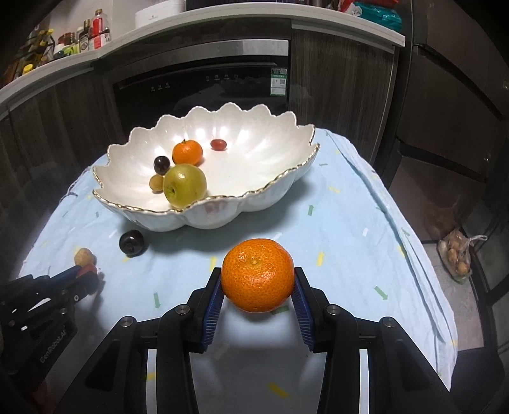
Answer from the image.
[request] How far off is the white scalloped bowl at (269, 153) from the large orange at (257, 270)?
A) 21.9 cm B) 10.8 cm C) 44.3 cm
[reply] A) 21.9 cm
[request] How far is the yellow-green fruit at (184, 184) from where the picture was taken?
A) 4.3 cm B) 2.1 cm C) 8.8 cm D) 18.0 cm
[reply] D) 18.0 cm
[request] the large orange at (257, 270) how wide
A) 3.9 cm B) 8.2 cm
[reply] A) 3.9 cm
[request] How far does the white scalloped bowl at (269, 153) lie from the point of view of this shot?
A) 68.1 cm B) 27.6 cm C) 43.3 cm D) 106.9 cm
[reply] B) 27.6 cm
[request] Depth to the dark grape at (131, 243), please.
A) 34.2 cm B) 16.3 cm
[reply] B) 16.3 cm
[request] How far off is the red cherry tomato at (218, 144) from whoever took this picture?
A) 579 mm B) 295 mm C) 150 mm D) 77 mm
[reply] B) 295 mm
